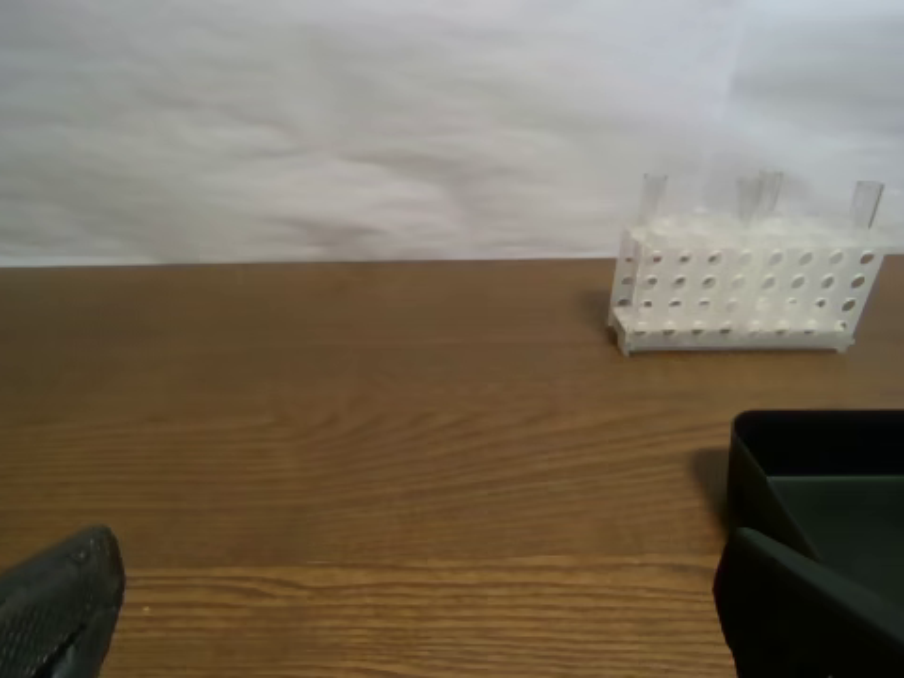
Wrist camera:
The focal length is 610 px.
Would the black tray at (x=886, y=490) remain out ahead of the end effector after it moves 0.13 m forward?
yes

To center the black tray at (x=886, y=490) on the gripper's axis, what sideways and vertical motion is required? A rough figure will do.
The gripper should go 26 cm right and 15 cm down.

